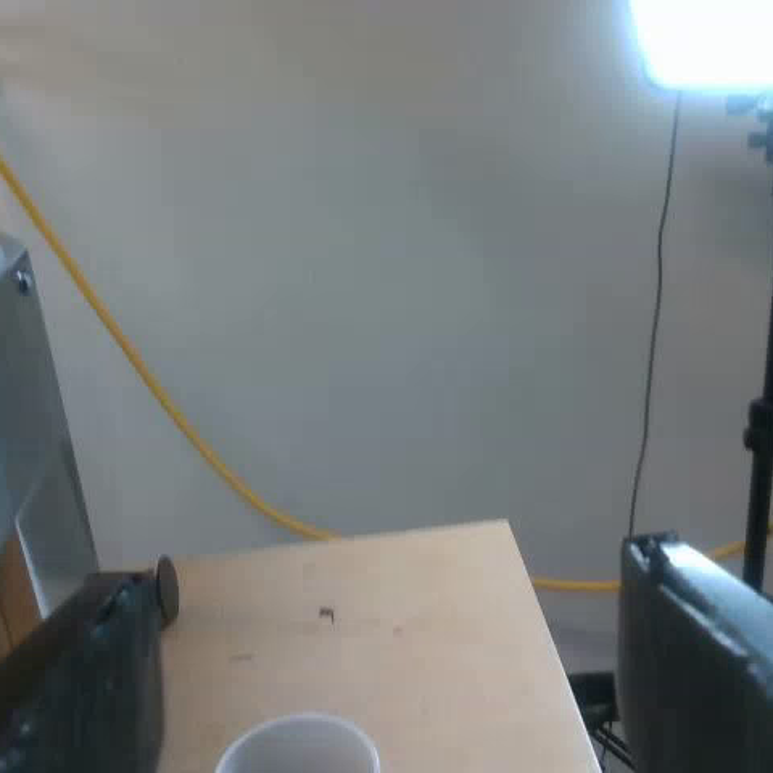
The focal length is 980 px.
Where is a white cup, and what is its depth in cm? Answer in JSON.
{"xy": [297, 744], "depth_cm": 50.8}
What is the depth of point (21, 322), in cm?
51.7
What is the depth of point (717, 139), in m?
1.221
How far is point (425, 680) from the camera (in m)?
0.665
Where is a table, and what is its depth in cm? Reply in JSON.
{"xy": [403, 596], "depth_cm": 75.5}
